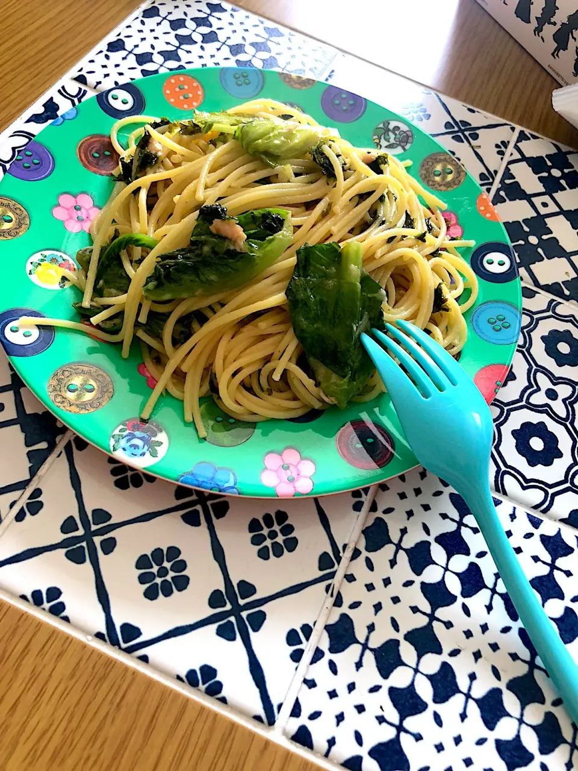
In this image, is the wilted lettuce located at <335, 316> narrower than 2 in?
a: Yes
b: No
a

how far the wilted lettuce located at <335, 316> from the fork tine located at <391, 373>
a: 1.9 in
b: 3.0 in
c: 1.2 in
c

